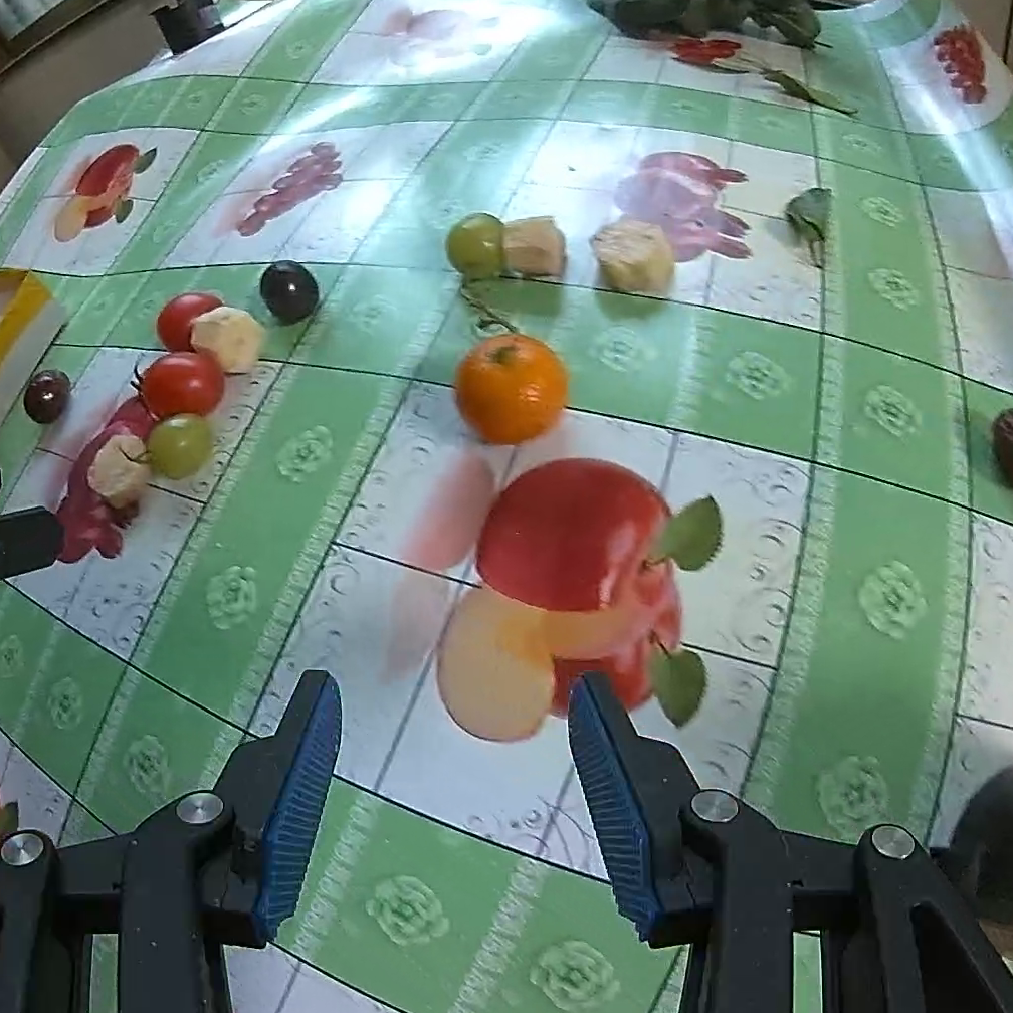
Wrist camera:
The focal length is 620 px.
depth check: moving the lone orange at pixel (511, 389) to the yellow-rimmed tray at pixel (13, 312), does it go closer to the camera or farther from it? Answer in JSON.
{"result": "farther"}
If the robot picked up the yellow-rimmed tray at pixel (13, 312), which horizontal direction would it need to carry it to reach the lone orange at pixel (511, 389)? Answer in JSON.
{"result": "right"}
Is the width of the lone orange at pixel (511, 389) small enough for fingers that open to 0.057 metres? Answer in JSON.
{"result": true}
